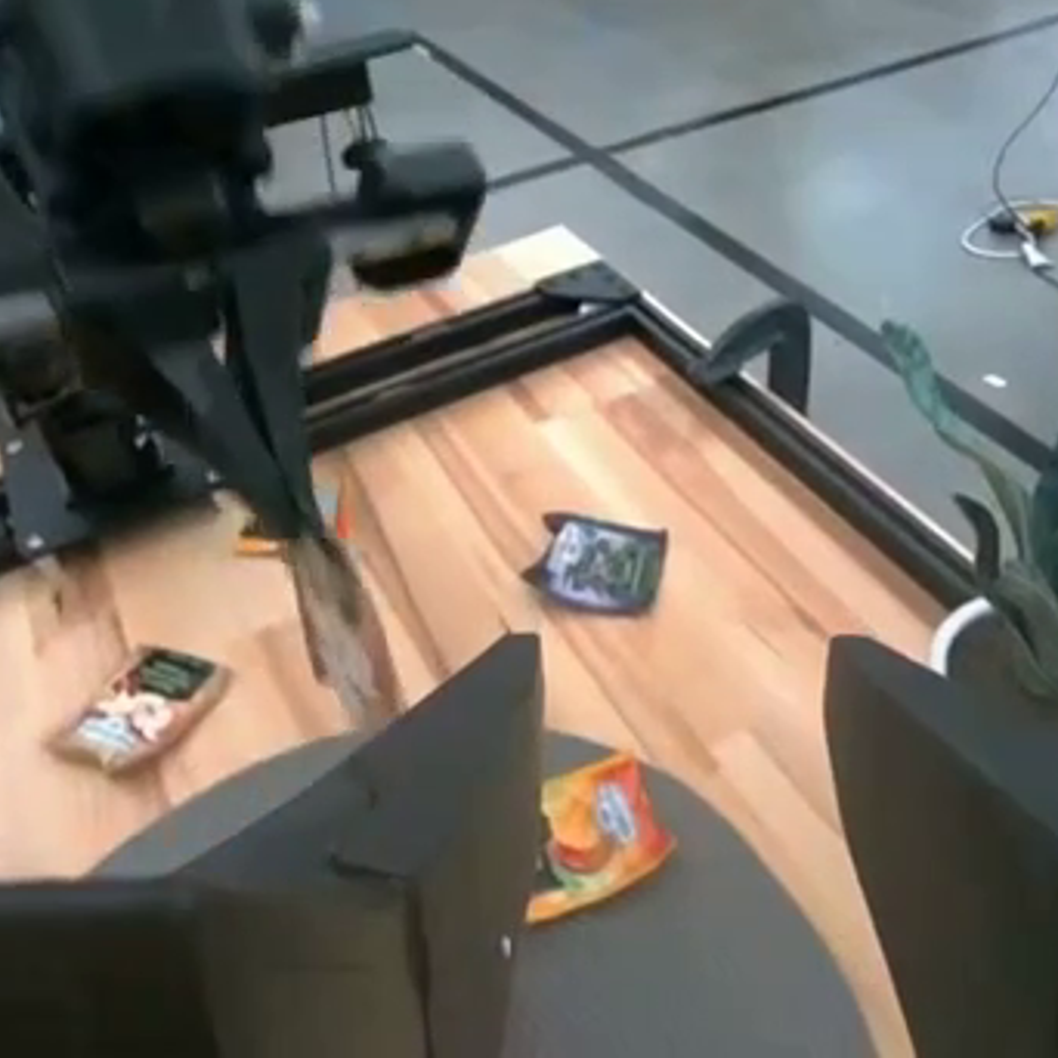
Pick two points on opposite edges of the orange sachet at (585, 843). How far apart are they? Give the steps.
Real size ≈ 6.2 cm
Edges: (557, 773), (607, 897)
Size in pixels = √((607 - 557)² + (897 - 773)²) = 134 px
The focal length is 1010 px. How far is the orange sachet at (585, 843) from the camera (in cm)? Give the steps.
Depth = focal length × real size / size in pixels = 1010 × 6.2 / 134 = 46.7 cm
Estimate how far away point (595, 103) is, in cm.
334.2
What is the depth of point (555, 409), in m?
0.683
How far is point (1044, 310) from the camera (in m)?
2.267
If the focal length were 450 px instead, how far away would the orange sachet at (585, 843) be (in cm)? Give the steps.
Depth = focal length × real size / size in pixels = 450 × 6.2 / 134 = 20.8 cm
